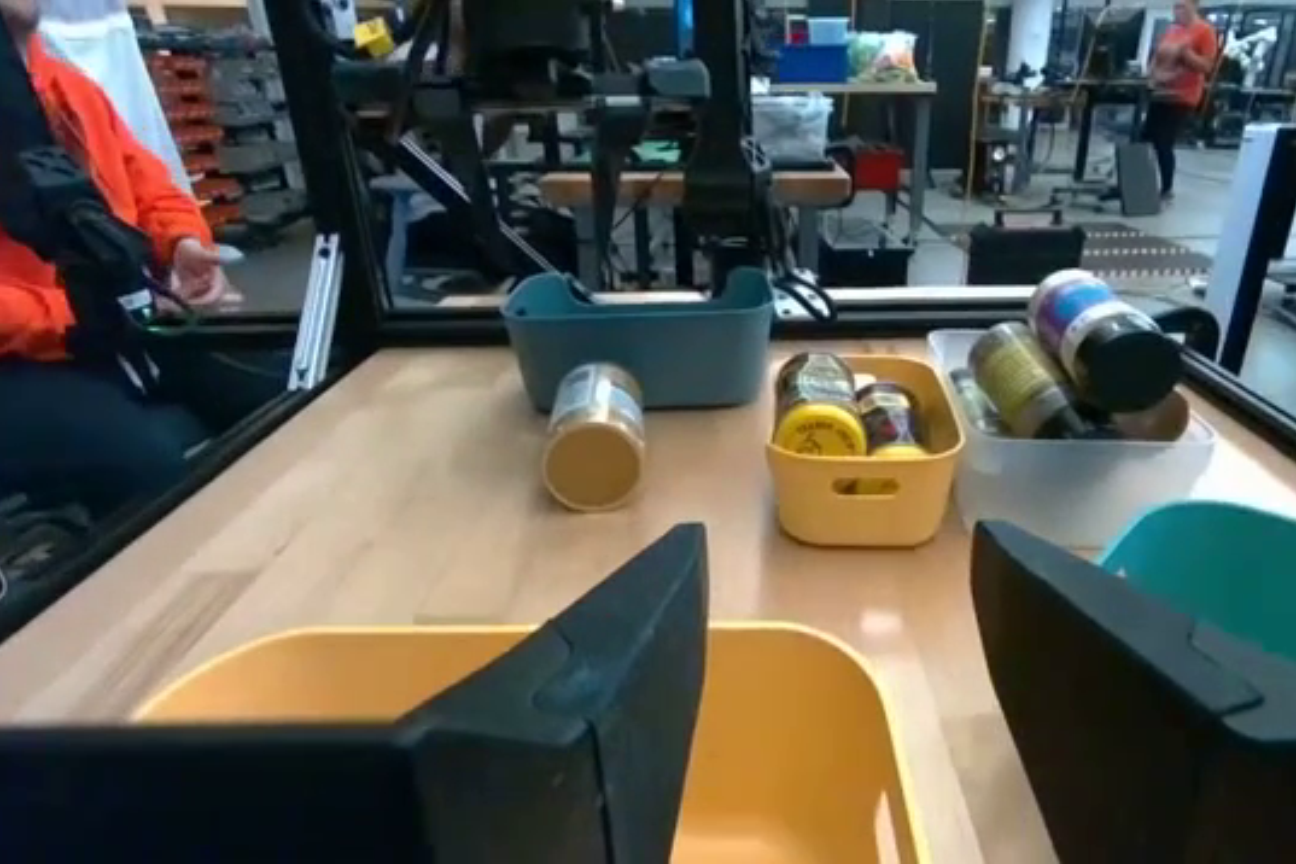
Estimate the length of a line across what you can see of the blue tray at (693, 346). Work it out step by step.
Real size ≈ 18.9 cm
Edges: (513, 345), (769, 336)
Size in pixels = sqrt((769 - 513)^2 + (345 - 336)^2) = 256 px
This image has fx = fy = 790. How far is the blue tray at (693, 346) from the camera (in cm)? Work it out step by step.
Depth = focal length * real size / size in pixels = 790 * 18.9 / 256 = 58.3 cm
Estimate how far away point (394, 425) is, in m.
0.581
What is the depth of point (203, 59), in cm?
341.7
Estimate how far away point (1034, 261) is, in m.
2.675
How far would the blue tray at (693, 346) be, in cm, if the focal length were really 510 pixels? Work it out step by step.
Depth = focal length * real size / size in pixels = 510 * 18.9 / 256 = 37.7 cm
